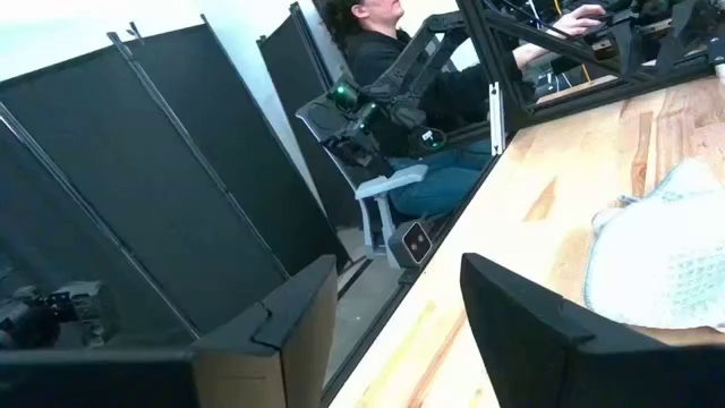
The distance between the lens and point x=82, y=271 is 1245 mm.
The depth at point x=453, y=133 is 926 mm.
Relative to the camera, point x=424, y=353 sits at a depth of 349 mm.
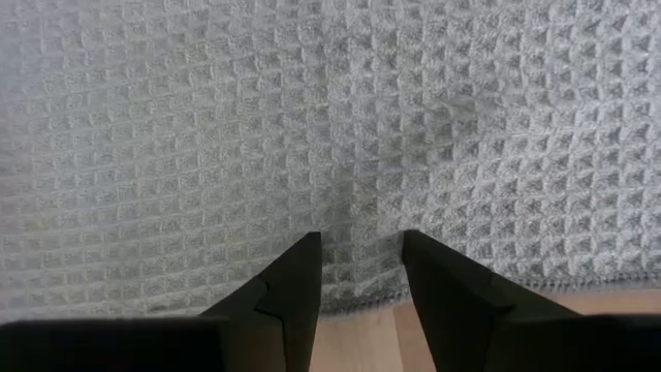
The distance between the lens and point x=283, y=227 is 111 mm.
The depth at point x=599, y=110 is 98 mm.
Relative to the camera, point x=635, y=339 sits at a depth of 35 mm.
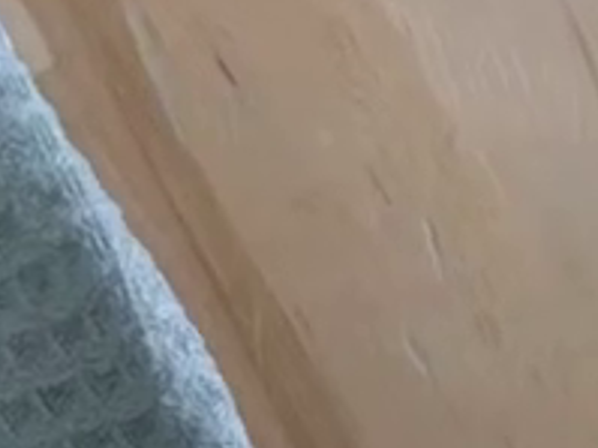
The distance between the lens and point x=202, y=37 is 145 mm.
The depth at point x=232, y=356 is 142 mm.
Relative to the camera, point x=220, y=251 sits at a depth of 143 mm.
